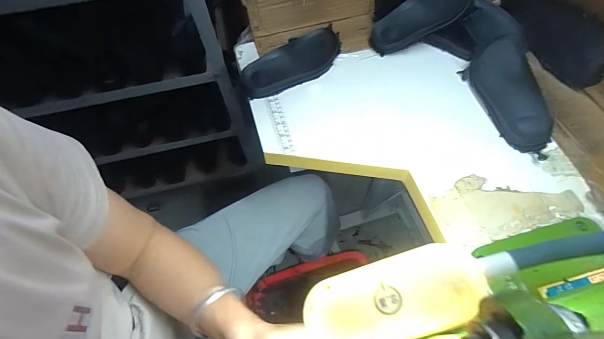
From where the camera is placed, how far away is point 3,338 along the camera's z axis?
190mm

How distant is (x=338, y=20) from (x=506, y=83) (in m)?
0.34

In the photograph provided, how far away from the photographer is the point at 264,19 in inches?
24.58

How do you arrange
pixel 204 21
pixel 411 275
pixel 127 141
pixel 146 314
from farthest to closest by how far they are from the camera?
pixel 127 141, pixel 204 21, pixel 146 314, pixel 411 275

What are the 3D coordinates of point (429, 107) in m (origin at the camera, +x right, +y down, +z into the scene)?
(0.245, -0.119, 0.599)

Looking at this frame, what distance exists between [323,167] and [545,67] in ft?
1.48

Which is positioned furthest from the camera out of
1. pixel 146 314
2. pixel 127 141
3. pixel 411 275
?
pixel 127 141

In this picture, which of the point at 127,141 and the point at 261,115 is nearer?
the point at 261,115

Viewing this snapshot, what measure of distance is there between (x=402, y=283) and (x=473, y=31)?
590 millimetres

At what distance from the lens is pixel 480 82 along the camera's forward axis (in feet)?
1.79

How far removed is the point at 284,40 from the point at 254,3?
8.8 centimetres

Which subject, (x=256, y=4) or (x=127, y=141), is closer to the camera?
(x=256, y=4)

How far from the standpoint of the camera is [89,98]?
766 mm

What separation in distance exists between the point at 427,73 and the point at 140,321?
0.61 metres

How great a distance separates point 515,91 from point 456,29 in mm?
157

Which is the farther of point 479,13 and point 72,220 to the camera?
point 479,13

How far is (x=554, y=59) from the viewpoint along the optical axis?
1.832 ft

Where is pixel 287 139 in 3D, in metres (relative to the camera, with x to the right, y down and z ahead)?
(-0.024, -0.049, 0.513)

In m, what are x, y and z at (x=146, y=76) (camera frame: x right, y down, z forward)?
(-0.377, -0.226, 0.754)

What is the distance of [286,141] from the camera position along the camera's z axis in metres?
0.51

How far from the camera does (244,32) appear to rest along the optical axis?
2.113ft

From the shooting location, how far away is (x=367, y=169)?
1.602 ft

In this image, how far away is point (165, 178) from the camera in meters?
1.19
